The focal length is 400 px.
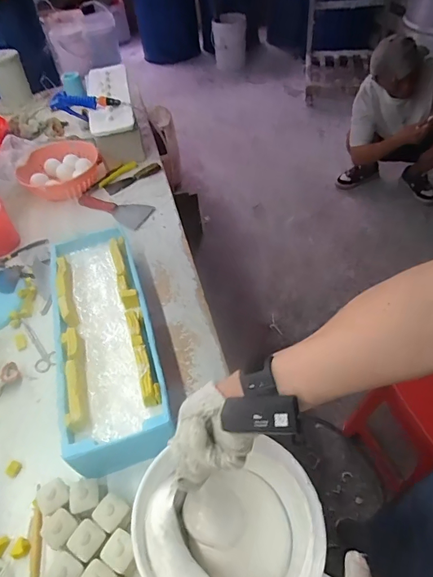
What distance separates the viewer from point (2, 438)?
67.6cm

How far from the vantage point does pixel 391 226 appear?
1972 mm

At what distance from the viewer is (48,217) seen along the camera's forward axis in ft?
3.643

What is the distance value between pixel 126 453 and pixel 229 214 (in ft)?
5.828

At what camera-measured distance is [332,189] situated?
249.8 centimetres

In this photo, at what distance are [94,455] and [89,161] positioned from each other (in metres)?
0.926

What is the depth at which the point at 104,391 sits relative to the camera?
64.2 centimetres

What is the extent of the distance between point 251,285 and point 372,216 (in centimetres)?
71.8

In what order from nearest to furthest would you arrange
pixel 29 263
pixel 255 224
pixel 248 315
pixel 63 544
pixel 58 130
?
1. pixel 63 544
2. pixel 29 263
3. pixel 58 130
4. pixel 248 315
5. pixel 255 224

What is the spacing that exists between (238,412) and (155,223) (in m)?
0.740

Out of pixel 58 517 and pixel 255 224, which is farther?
pixel 255 224

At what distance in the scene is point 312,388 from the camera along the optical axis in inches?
15.03

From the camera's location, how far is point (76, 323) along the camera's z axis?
723 mm

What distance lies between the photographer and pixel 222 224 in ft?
7.097

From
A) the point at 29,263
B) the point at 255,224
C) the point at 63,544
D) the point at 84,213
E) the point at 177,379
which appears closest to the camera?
the point at 63,544

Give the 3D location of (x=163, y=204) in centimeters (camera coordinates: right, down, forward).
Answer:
(-14.3, -22.7, 107.3)

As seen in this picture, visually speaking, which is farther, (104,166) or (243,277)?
(243,277)

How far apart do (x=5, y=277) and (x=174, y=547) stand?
2.276 ft

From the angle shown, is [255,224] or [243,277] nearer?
[243,277]

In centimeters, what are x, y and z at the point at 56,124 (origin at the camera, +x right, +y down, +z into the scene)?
(-57.0, -58.4, 141.6)

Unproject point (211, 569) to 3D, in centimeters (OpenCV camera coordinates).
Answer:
(-0.6, 35.4, 50.1)

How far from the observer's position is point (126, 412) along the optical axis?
0.618m

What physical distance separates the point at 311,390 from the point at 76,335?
465 millimetres
